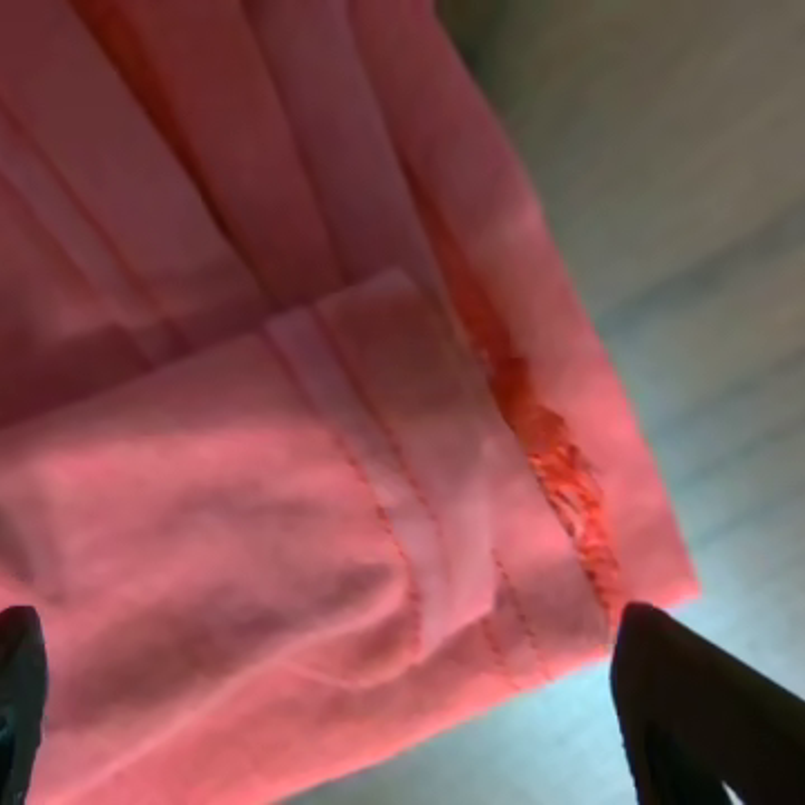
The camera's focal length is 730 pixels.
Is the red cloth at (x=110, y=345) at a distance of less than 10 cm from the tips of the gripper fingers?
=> Yes
